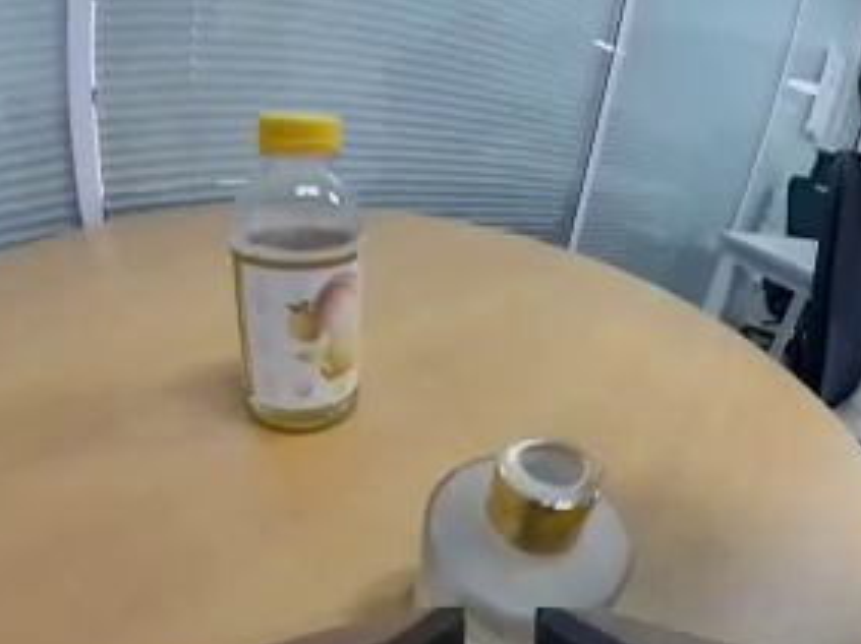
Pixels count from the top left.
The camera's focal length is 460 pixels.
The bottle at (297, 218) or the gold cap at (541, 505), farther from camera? Probably the bottle.
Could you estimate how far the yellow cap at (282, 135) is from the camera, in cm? That's 18.5 centimetres.
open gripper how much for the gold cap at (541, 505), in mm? Close to 26 millimetres.
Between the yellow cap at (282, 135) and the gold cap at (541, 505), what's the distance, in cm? It's about 19.7 centimetres.
